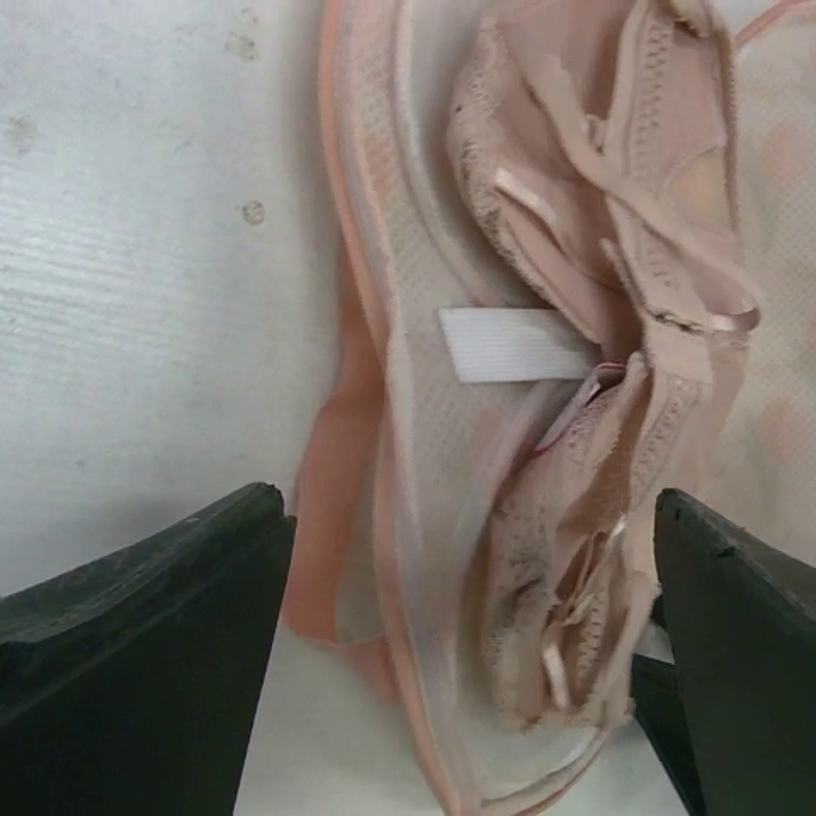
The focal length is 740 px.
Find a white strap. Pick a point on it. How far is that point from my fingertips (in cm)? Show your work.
Where the fingertips would meet: pixel (467, 501), depth ≈ 14.9 cm
White strap: pixel (509, 344), depth ≈ 22.0 cm
Forward = object depth − fingertip depth = 22.0 − 14.9 = 7.1 cm
Right of the fingertips ≈ 1.0 cm
Down from the fingertips ≈ -3.9 cm
Distance = √(forward² + right² + down²) = √(7.1² + 1.0² + (-3.9)²) = 8.2 cm
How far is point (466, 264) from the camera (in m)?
0.214
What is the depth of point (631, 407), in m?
0.226
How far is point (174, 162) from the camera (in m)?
0.196
